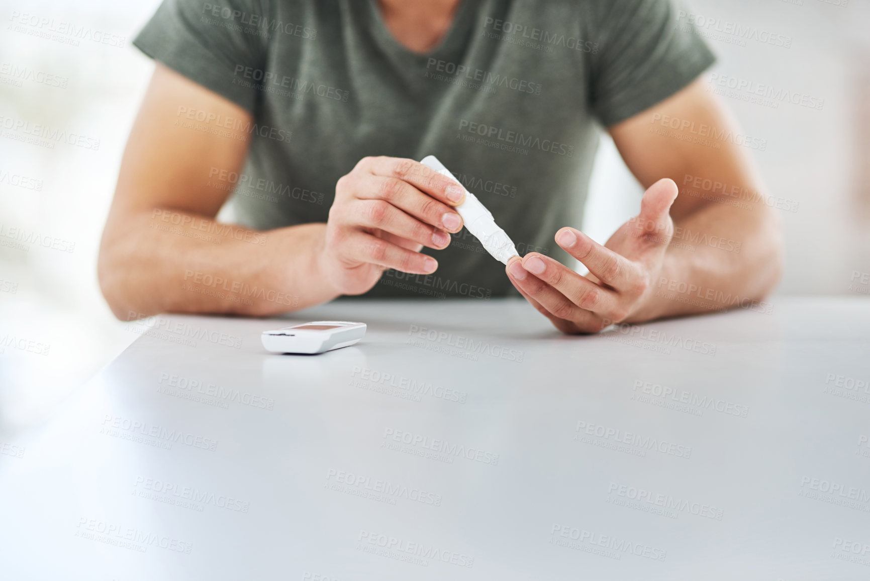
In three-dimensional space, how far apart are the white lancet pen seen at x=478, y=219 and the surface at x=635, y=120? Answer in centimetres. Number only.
34.9
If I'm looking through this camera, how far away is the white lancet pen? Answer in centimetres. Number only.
58.0
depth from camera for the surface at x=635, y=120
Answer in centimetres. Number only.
85.0
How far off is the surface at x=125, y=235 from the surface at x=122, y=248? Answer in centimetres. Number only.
1.5
